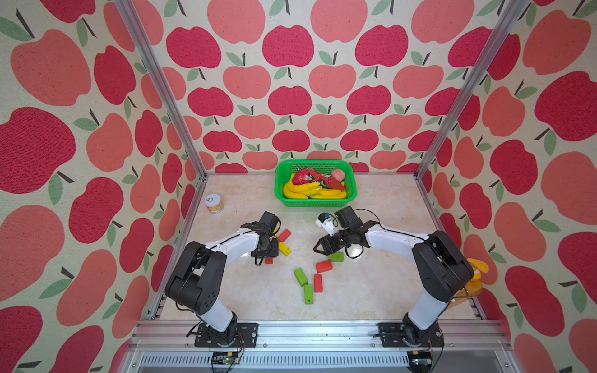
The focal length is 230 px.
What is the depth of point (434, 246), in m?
0.537
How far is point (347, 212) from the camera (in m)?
0.763
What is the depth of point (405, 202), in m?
1.124
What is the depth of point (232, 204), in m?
1.113
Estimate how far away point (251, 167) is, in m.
1.250
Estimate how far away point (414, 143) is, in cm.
112.5
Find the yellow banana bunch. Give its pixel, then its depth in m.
(315, 191), 1.049 m
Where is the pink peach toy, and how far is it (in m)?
(340, 174), 1.135 m
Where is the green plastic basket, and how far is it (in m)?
(284, 168), 1.153 m
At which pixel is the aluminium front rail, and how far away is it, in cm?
(493, 352), 72.9 cm
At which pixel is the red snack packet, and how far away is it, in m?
(303, 176), 1.104 m
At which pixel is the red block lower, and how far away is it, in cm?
(318, 278), 86.3 cm
